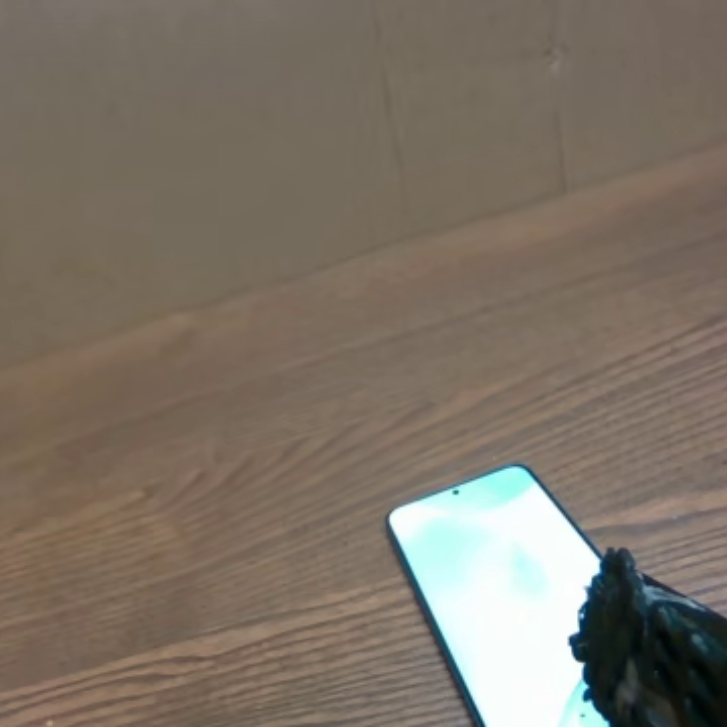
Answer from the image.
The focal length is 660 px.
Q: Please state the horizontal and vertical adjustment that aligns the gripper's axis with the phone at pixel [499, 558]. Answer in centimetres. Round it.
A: right by 9 centimetres and down by 13 centimetres
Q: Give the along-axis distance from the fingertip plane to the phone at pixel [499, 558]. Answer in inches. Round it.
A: 6 inches
